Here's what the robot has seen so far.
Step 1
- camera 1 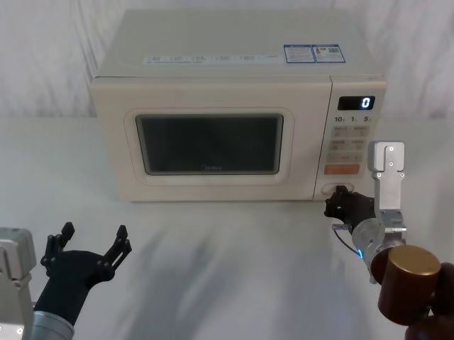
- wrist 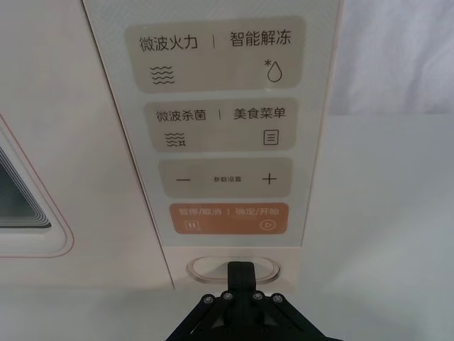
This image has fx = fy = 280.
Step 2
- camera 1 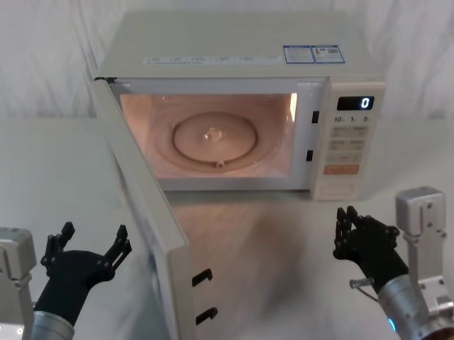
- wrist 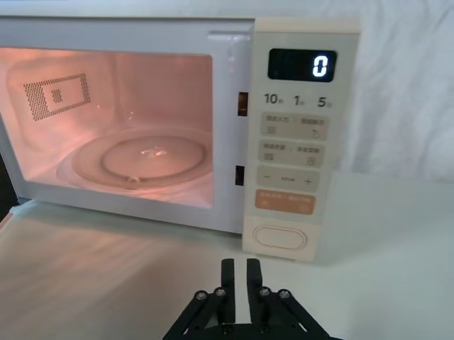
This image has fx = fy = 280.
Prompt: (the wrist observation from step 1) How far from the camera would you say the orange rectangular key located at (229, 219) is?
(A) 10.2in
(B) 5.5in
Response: (B)

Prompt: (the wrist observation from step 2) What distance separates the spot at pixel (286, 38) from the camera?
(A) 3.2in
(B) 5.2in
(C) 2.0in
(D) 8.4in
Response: (D)

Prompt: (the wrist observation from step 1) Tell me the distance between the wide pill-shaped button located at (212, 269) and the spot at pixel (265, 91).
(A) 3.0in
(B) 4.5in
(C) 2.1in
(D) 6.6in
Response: (B)

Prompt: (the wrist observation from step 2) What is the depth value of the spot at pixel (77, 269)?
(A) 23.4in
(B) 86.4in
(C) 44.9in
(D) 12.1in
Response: (D)

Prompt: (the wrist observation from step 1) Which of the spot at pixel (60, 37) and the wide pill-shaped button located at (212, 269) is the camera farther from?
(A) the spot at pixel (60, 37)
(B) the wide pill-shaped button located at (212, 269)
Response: (B)

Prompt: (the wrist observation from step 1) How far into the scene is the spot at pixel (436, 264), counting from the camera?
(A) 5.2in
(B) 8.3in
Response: (B)

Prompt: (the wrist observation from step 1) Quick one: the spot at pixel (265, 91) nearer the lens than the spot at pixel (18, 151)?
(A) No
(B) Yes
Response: (B)

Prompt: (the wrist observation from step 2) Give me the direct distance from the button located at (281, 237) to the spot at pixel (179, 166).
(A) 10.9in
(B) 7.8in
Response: (B)

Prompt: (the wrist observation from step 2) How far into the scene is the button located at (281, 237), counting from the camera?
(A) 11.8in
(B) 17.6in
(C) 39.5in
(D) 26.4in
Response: (A)

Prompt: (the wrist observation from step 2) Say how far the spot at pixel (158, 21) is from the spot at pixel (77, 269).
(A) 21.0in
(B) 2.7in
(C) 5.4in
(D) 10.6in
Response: (D)

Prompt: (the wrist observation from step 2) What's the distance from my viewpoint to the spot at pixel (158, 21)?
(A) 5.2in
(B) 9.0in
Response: (B)

